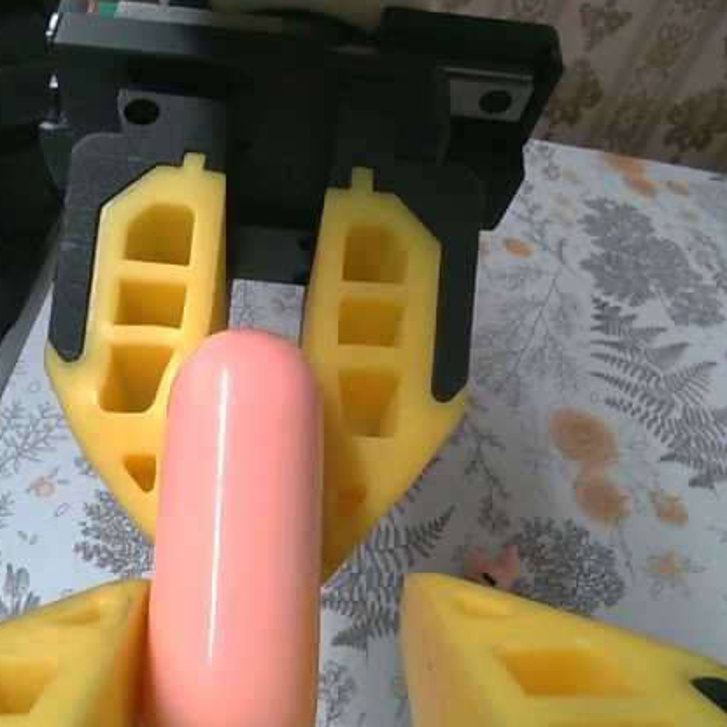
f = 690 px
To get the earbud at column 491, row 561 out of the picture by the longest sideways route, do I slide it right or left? left
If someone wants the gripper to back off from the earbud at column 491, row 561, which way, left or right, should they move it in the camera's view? left
